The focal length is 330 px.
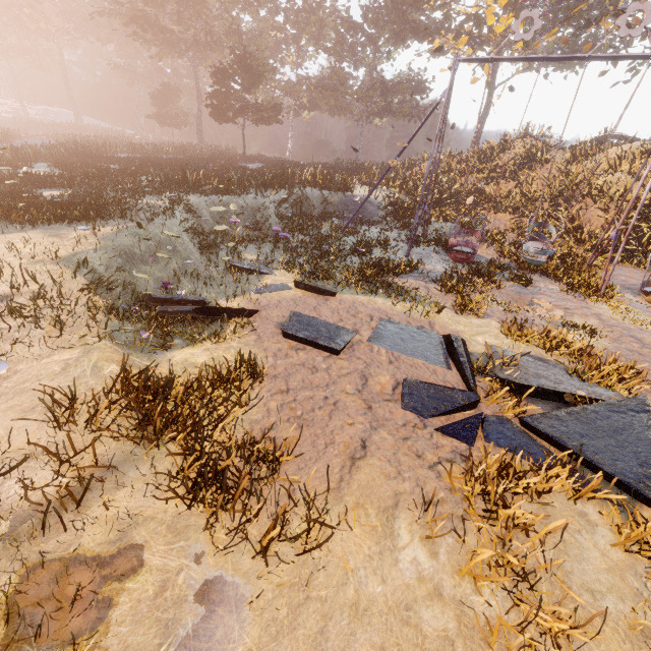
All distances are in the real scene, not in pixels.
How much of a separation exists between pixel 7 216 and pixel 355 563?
1220cm

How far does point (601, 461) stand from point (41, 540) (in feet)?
20.4

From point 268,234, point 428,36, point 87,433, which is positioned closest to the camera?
point 87,433

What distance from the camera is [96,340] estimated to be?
5.29 metres

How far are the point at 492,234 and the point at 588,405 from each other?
38.8ft

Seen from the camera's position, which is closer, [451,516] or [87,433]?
[451,516]

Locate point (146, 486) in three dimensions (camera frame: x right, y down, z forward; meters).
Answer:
(-1.78, 1.61, 3.25)

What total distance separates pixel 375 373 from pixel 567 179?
19061 mm

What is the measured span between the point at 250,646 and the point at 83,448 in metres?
2.79

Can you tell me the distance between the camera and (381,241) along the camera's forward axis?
1394cm

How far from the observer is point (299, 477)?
12.6 feet

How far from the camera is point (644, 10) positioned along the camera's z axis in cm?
821

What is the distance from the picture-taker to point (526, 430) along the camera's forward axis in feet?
16.1

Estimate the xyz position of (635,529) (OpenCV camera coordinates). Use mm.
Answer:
(3379, 2225, 3551)

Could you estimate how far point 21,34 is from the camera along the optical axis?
174 feet

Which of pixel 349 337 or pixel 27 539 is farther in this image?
pixel 349 337

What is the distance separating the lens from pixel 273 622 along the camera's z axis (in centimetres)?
253

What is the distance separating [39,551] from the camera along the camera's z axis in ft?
8.64

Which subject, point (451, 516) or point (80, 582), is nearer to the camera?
point (80, 582)

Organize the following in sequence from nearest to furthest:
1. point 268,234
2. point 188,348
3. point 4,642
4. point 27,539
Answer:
point 4,642, point 27,539, point 188,348, point 268,234

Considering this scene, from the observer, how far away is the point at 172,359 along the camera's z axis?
19.1 ft

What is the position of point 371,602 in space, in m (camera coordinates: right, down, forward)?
(0.38, 2.26, 2.65)

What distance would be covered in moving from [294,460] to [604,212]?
17968 mm
